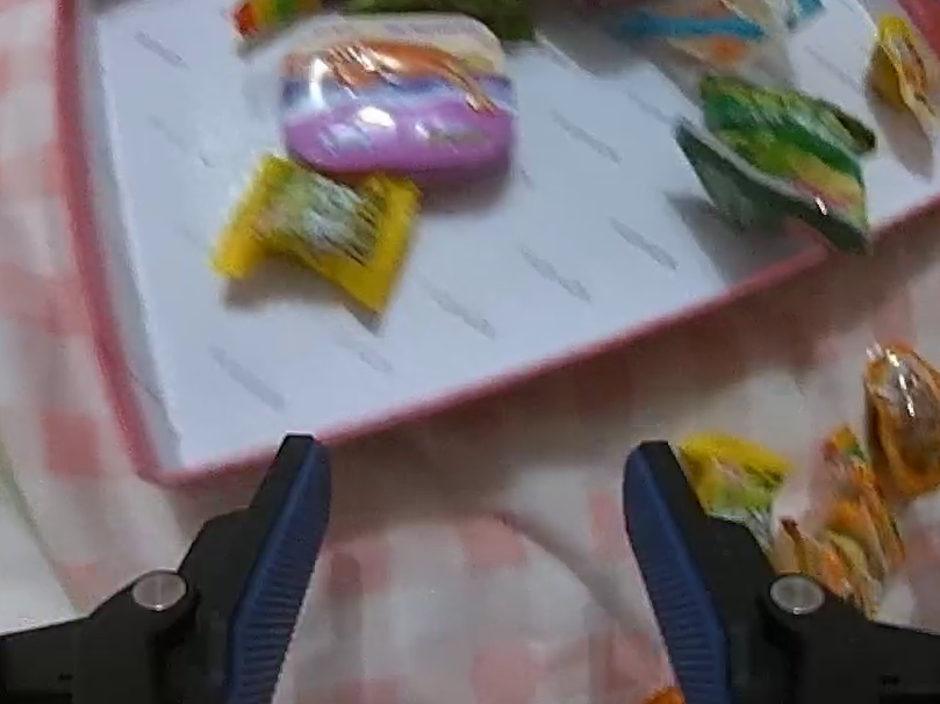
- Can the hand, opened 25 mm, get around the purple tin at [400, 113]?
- no
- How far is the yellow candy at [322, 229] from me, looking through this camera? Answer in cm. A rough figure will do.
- about 16 cm
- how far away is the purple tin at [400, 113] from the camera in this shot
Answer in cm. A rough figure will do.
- about 17 cm
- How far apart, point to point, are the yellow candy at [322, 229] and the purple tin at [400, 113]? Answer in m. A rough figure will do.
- about 0.04 m
